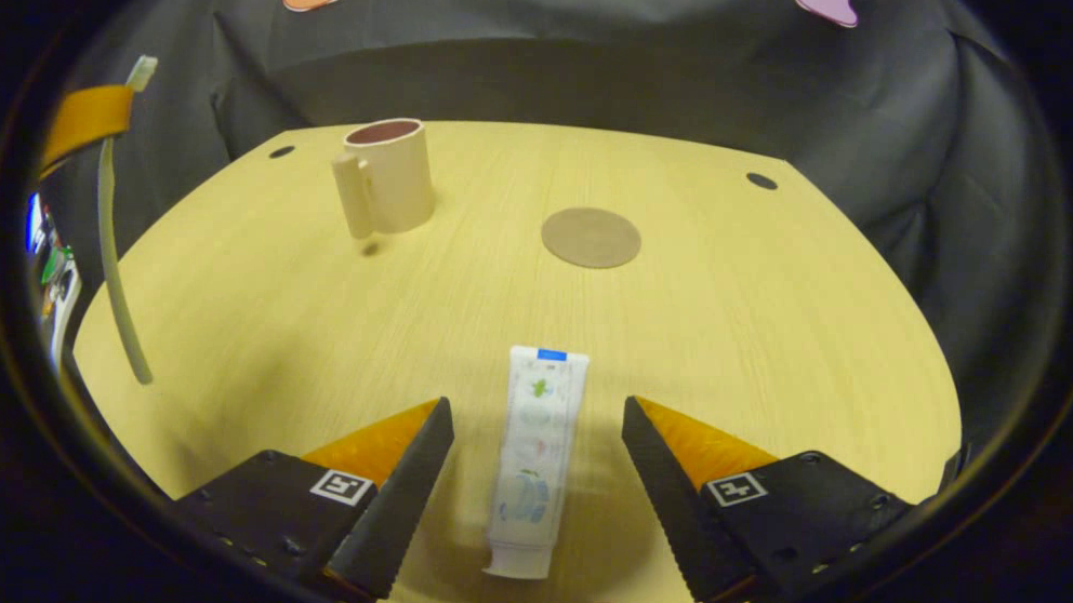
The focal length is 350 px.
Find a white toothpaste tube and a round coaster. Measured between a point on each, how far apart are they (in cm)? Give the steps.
White toothpaste tube: at (544, 372), depth ≈ 19.5 cm
Round coaster: at (592, 237), depth ≈ 30.9 cm
Offset across the image ≈ 10.7 cm
Depth offset = 30.9 − 19.5 = 11.4 cm
Straight-line distance = √(offset across the image² + depth offset²) = √(10.7² + 11.4²) = 15.6 cm
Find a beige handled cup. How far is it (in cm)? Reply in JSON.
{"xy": [381, 166], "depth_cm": 25.3}
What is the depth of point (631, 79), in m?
0.474
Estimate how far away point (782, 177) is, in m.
0.467
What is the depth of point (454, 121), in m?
0.563
